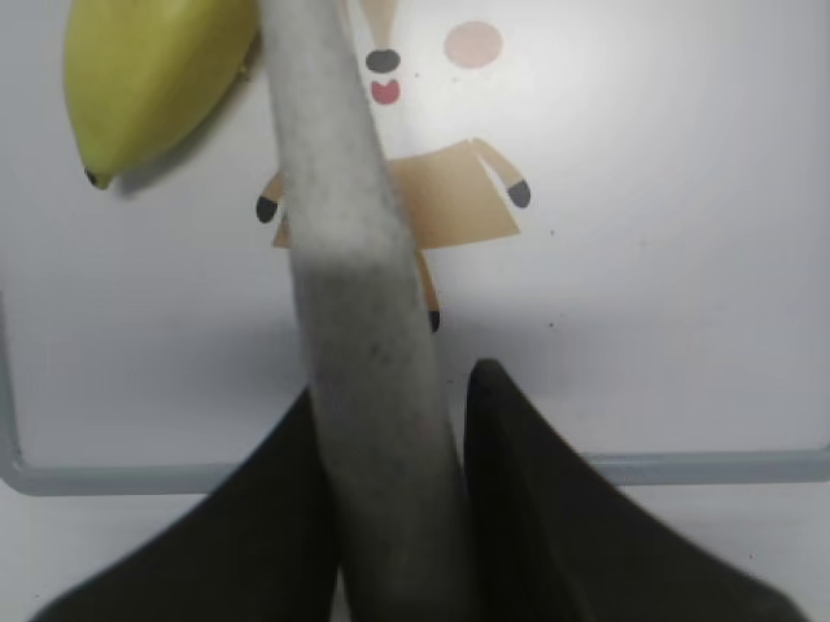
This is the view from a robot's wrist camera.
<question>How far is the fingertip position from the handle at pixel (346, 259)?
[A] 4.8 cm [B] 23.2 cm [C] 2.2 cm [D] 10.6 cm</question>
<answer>A</answer>
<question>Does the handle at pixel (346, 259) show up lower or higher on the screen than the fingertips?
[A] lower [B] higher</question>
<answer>B</answer>
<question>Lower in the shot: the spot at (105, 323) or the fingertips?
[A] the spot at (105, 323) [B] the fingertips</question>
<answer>B</answer>
